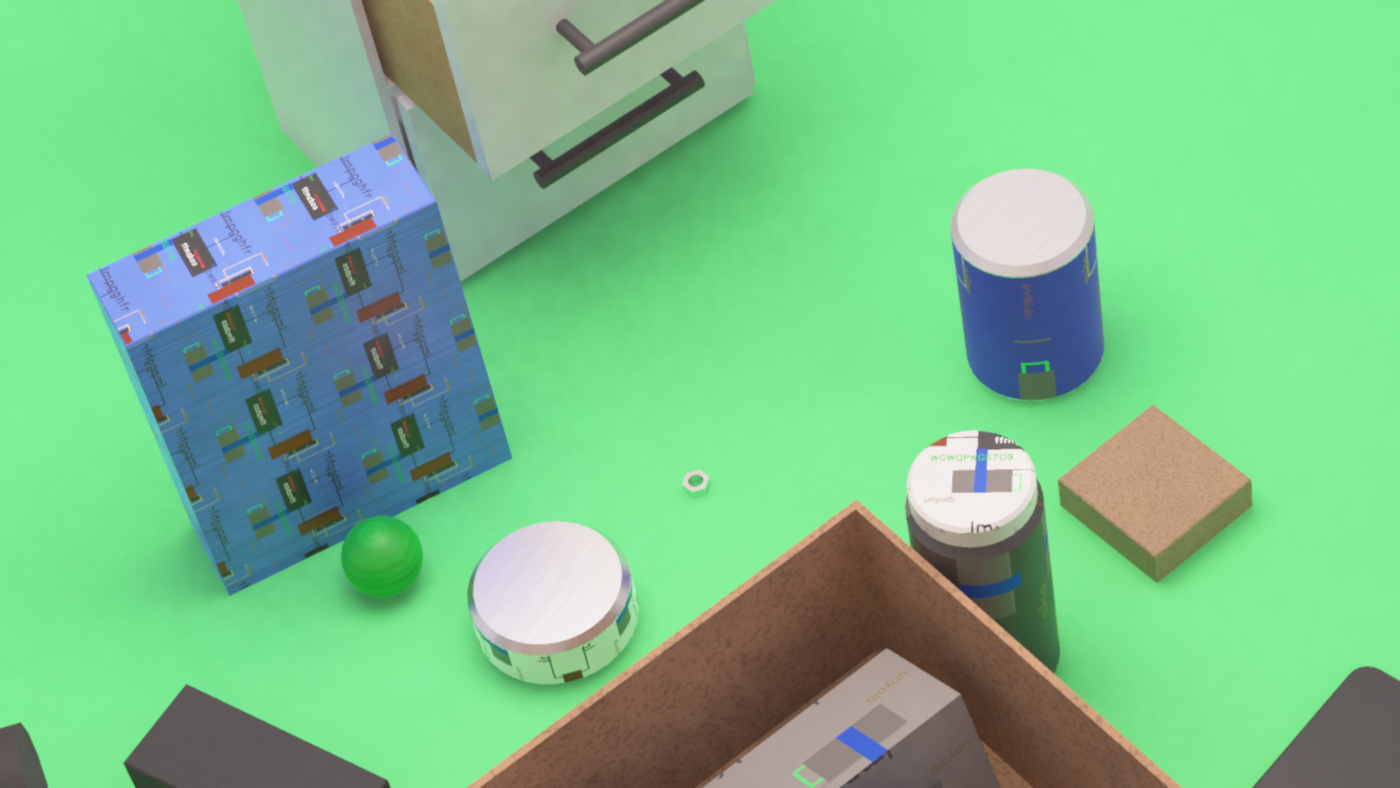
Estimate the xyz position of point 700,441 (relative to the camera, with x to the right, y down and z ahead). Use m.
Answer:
(0.000, 0.025, 1.890)

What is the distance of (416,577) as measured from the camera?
1841 mm

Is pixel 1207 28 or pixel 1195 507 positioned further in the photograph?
pixel 1207 28

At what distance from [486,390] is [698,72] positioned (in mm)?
228

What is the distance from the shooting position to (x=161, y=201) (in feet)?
6.755

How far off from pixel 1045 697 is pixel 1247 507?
22.7 cm

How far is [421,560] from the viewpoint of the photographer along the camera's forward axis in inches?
72.44

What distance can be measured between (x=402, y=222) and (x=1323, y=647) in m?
0.503

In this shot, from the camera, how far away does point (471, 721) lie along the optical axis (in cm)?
179.6

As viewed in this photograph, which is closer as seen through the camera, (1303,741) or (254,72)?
(1303,741)

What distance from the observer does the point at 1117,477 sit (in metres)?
1.806

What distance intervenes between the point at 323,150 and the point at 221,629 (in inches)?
12.45

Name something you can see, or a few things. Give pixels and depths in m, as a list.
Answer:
- box (306,361): 1.774 m
- nut (695,479): 1.871 m

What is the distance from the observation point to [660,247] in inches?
78.01

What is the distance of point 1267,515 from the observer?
1.807m

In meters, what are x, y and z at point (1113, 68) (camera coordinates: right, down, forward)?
(0.237, -0.186, 2.019)

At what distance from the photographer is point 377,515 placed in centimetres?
188.0

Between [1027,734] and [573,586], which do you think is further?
[573,586]
